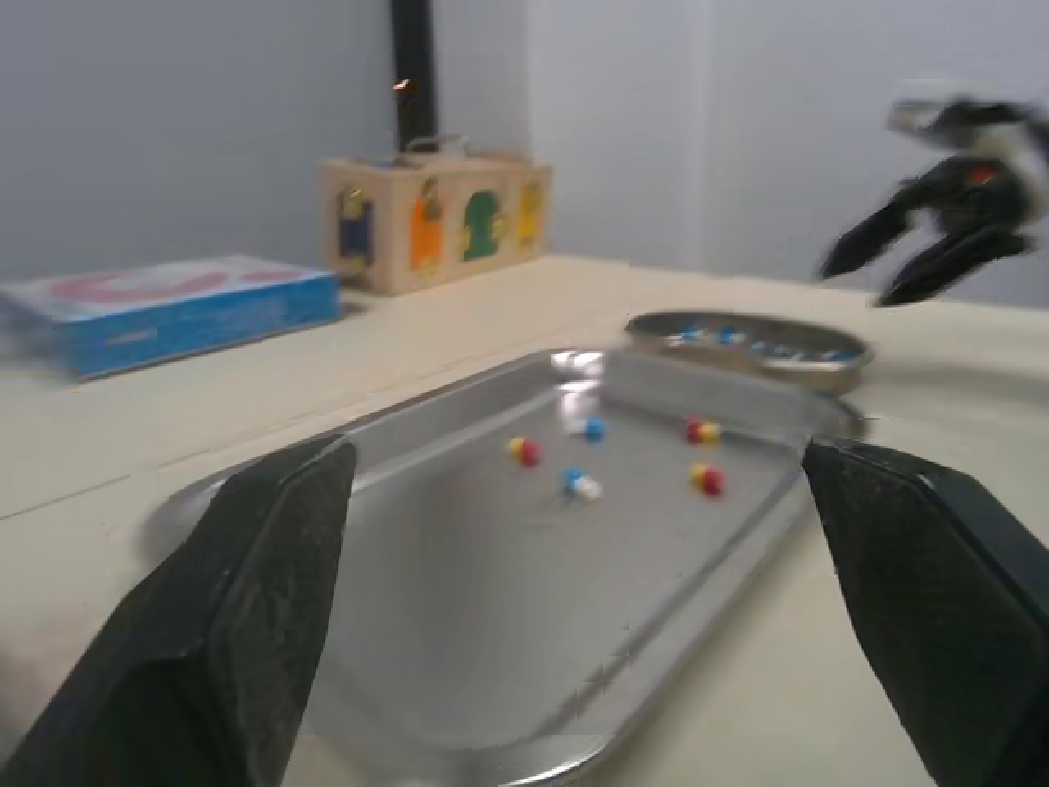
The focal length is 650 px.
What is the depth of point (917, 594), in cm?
7.4
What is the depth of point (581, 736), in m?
0.154
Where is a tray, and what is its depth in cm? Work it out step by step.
Pixel: (718, 335)
Endpoints: (637, 316), (862, 368)
Apparent span = √((862 − 637)² + (368 − 316)²) = 231 px
True span ≈ 16.9 cm
Depth = focal length × true span ÷ apparent span = 650 × 16.9 ÷ 231 = 47.6 cm
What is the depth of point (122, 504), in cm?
29.2
